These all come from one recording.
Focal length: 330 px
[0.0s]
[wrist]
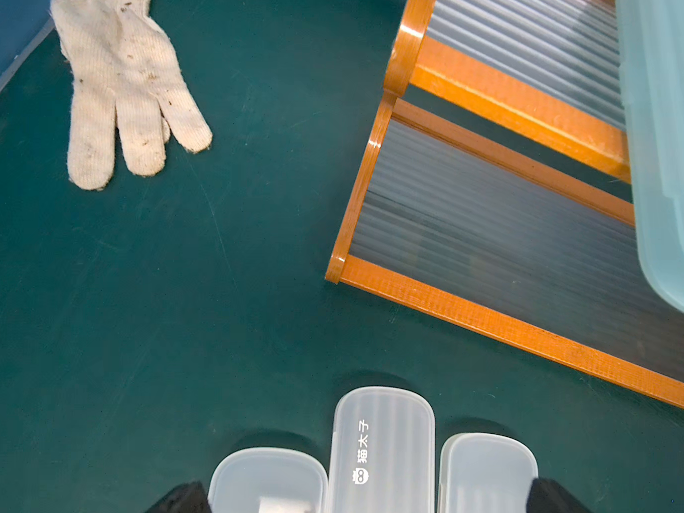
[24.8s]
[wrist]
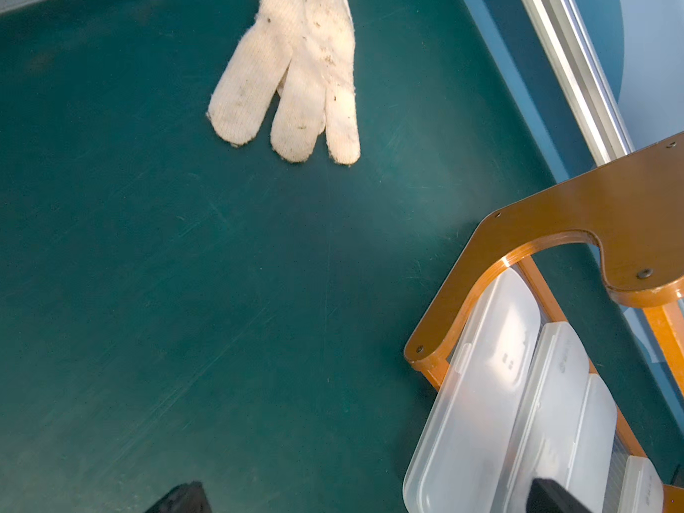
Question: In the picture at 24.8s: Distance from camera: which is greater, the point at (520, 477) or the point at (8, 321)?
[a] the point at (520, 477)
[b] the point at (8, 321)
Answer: [a] the point at (520, 477)

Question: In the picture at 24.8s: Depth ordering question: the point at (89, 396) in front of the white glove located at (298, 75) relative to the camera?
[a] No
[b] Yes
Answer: [b] Yes

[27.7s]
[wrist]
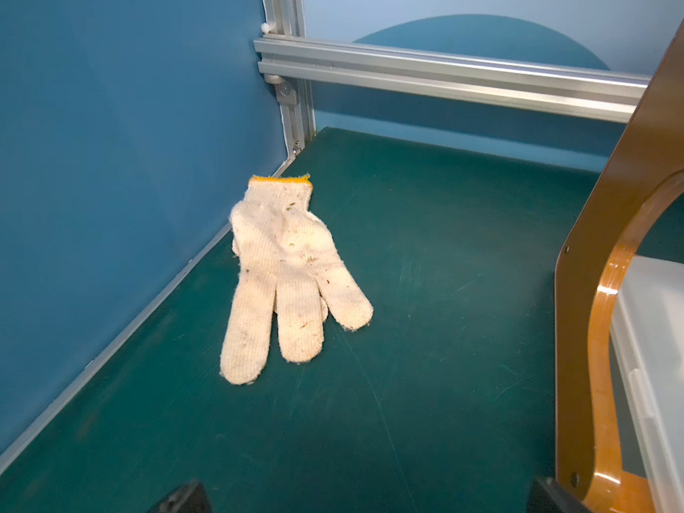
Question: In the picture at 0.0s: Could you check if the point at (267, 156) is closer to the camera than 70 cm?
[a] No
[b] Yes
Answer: [b] Yes

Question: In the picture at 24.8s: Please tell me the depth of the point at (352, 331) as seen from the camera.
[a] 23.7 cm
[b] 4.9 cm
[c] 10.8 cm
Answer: [a] 23.7 cm

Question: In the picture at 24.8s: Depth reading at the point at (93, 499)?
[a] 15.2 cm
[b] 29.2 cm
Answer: [a] 15.2 cm

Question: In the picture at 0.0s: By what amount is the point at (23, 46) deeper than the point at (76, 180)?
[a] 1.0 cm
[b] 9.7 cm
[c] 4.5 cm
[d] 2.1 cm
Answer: [c] 4.5 cm

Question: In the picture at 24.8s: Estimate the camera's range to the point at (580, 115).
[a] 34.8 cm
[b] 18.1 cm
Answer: [a] 34.8 cm

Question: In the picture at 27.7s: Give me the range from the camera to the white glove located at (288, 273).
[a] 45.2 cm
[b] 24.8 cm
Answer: [b] 24.8 cm

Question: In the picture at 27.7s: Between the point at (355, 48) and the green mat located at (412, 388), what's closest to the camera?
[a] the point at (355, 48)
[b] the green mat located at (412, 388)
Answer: [b] the green mat located at (412, 388)

